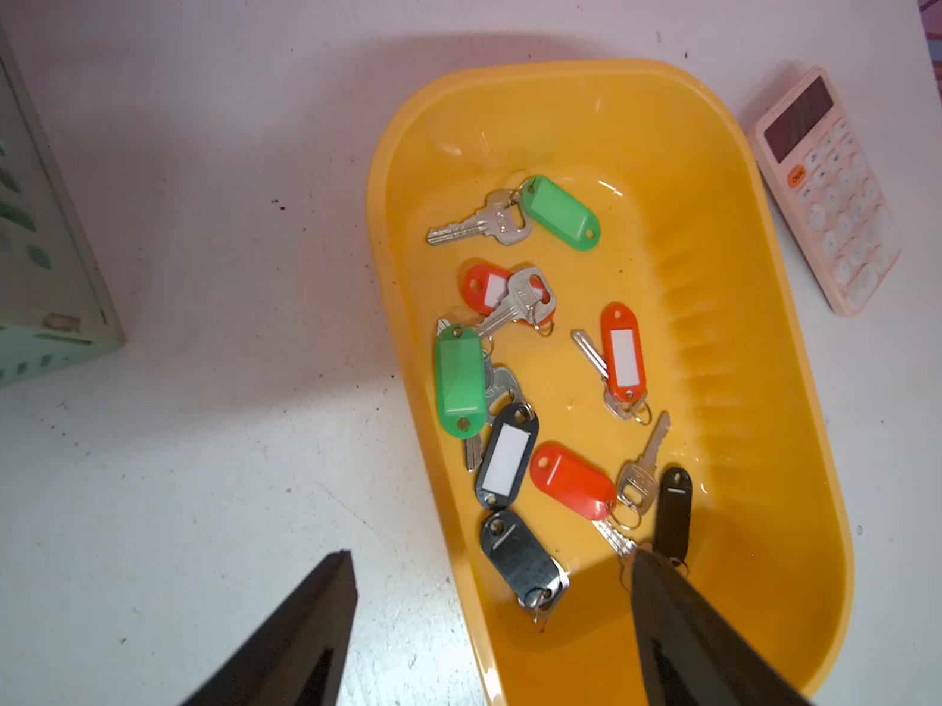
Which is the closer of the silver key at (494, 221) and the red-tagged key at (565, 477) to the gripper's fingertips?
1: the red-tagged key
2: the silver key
1
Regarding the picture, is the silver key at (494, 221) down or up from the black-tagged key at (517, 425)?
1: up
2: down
1
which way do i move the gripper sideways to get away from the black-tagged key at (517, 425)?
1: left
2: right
1
